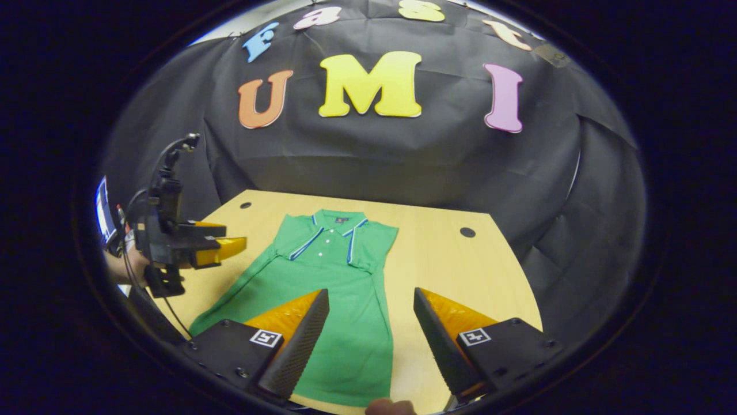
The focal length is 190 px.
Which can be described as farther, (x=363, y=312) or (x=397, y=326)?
(x=363, y=312)

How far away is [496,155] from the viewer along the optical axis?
0.496 metres

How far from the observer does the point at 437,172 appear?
23.18 inches

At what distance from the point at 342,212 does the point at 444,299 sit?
0.529 metres

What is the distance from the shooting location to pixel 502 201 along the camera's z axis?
58.0cm

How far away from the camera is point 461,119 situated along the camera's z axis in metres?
0.462

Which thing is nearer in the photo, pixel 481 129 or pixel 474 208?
pixel 481 129

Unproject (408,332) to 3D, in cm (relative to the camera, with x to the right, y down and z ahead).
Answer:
(6.8, 23.9, 25.5)

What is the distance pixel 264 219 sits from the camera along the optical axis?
22.30 inches

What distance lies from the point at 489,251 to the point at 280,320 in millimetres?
539

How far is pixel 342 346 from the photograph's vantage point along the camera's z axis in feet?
0.740

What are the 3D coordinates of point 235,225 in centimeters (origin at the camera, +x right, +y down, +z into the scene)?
(-47.0, 5.3, 52.2)

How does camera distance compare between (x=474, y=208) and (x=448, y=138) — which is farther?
(x=474, y=208)

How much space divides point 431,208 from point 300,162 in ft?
1.774

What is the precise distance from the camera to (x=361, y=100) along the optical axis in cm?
50.1

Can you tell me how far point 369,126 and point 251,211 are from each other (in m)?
0.560

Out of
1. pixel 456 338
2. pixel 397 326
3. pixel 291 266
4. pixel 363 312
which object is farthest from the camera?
pixel 291 266

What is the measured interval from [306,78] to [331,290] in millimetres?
780

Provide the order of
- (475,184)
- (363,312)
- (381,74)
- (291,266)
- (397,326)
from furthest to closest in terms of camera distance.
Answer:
1. (475,184)
2. (381,74)
3. (291,266)
4. (363,312)
5. (397,326)

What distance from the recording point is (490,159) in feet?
1.676

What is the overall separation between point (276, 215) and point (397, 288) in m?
0.487

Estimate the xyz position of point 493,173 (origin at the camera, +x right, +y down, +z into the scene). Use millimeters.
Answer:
(438, -155, 536)

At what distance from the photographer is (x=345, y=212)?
61.9 centimetres
